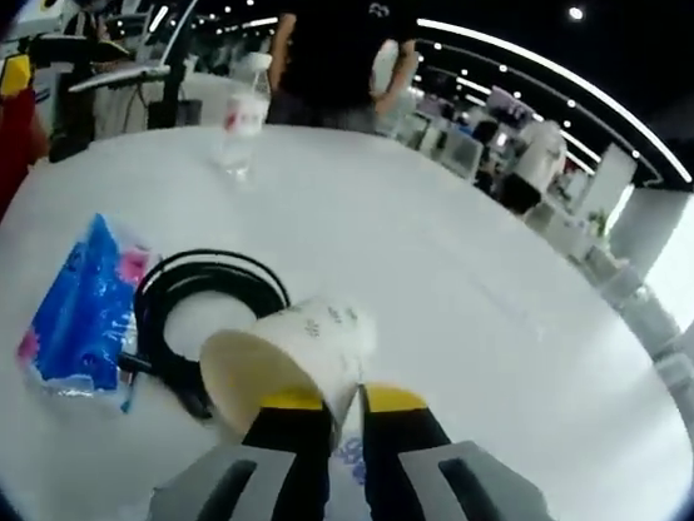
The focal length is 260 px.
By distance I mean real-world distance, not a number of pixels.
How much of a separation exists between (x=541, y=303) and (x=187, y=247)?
48.2cm

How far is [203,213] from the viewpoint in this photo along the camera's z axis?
25.1 centimetres

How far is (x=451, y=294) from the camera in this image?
10.85 inches

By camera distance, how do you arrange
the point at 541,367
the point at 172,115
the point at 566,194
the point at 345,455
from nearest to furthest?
the point at 345,455
the point at 541,367
the point at 172,115
the point at 566,194

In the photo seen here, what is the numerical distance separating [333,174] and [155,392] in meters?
0.411

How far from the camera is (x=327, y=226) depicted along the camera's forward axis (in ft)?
0.999

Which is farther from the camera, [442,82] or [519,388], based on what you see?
[442,82]

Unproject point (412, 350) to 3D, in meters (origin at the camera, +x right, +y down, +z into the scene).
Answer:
(0.053, 0.071, 0.199)

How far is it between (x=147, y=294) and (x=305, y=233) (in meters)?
0.171

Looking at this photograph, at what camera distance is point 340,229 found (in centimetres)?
30.5

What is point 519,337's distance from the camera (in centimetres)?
25.5

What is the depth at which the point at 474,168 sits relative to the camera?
2029 millimetres

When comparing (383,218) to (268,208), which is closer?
(268,208)

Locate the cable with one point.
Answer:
(194, 303)

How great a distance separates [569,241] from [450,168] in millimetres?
1499

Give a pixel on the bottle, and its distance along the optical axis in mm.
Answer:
(238, 115), 284 mm

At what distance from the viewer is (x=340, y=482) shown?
0.335ft

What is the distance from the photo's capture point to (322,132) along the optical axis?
712 millimetres

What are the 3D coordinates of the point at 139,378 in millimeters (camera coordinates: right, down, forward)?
(-124, 70, 110)
